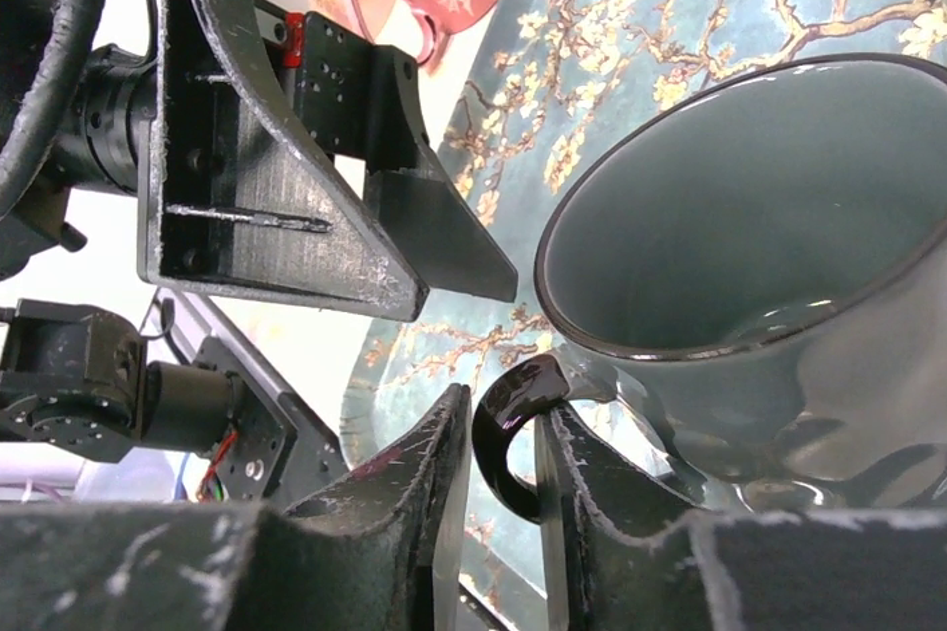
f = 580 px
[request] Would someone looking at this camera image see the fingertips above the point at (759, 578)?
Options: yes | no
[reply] yes
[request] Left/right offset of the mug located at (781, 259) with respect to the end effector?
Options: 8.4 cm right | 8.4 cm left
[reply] 8.4 cm right
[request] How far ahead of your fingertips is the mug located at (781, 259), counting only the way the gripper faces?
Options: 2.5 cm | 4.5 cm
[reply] 4.5 cm
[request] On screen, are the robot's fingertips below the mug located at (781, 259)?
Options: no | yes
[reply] yes
